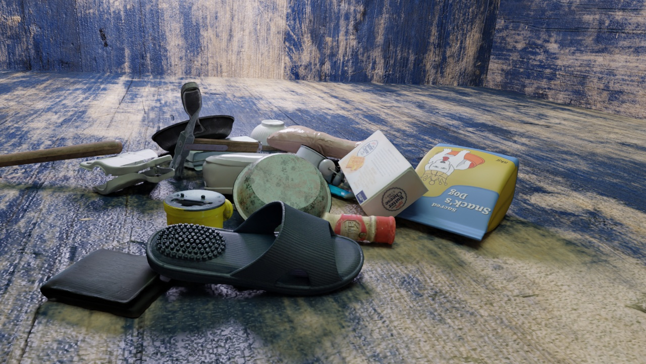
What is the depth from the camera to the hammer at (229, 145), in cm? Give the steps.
Edge pixels: (177, 178), (276, 148)
Actual size across the view: about 22.4 cm
Size in the image = sqrt((276 - 177)^2 + (178 - 148)^2) = 103 px
Focal length: about 460 px
Depth = focal length * actual size / size in the image = 460 * 22.4 / 103 = 100.0 cm
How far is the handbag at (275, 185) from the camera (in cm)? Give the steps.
Edge pixels: (232, 191), (329, 188)
Actual size across the view: about 18.5 cm
Size in the image = sqrt((329 - 232)^2 + (191 - 188)^2) = 97 px
Depth = focal length * actual size / size in the image = 460 * 18.5 / 97 = 87.7 cm
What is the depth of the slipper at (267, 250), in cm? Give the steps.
Edge pixels: (150, 236), (363, 264)
Actual size across the view: about 25.3 cm
Size in the image = sqrt((363 - 150)^2 + (264 - 236)^2) = 215 px
Depth = focal length * actual size / size in the image = 460 * 25.3 / 215 = 54.1 cm
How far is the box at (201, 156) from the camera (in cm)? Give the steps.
Edge pixels: (184, 165), (257, 141)
Actual size across the view: about 17.4 cm
Size in the image = sqrt((257 - 184)^2 + (165 - 141)^2) = 77 px
Depth = focal length * actual size / size in the image = 460 * 17.4 / 77 = 103.9 cm
